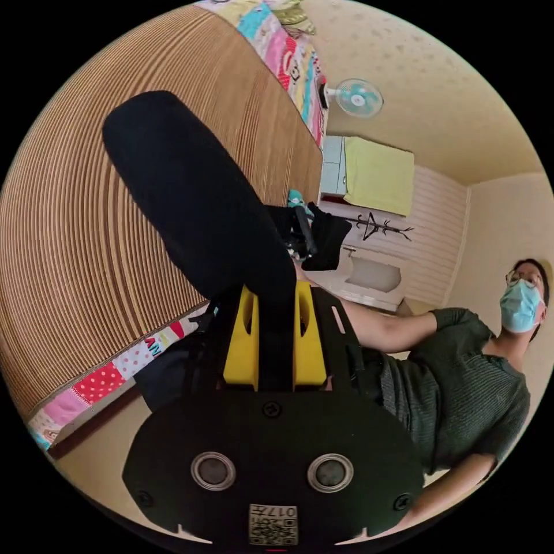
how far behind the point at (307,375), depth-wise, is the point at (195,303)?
0.281m.

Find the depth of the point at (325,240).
0.875m.

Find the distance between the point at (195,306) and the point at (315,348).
0.345m.

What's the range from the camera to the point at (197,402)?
0.046m.

